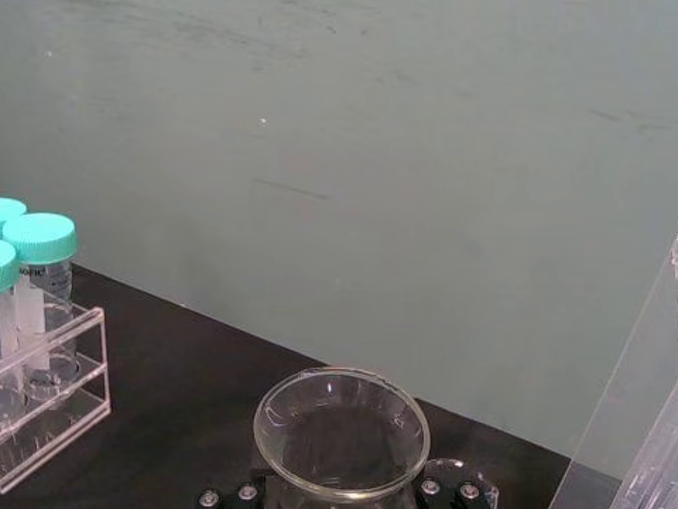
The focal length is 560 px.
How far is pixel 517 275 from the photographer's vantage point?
2.327 feet

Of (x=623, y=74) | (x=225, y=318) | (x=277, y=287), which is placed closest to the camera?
(x=623, y=74)

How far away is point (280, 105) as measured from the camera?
2.444ft

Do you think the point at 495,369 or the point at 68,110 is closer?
the point at 495,369

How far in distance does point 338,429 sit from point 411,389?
0.732 m

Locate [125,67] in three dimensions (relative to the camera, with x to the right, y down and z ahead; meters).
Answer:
(-0.323, -0.283, 0.821)

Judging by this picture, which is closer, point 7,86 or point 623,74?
point 623,74

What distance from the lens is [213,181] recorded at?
839 millimetres

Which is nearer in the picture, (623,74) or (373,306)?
(623,74)

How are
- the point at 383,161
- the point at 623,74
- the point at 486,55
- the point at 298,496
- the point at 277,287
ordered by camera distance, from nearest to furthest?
the point at 298,496
the point at 623,74
the point at 486,55
the point at 383,161
the point at 277,287

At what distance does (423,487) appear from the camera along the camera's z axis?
136 mm

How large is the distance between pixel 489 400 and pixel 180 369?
561 mm

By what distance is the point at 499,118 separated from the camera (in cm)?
63.9

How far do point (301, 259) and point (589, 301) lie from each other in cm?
39.2

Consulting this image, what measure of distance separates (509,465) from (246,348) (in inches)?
7.65

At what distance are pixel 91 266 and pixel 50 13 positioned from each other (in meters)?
0.444

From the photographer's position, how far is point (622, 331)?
2.242ft

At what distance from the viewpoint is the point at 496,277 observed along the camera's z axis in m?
0.723

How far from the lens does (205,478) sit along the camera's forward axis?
11.90 inches

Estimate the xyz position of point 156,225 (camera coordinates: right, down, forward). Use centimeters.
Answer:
(-30.8, -4.9, 92.3)

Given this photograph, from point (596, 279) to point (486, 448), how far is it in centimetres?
39.3

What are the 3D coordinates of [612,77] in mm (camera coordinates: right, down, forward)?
(277, -180, 576)

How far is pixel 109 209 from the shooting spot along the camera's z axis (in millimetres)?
952
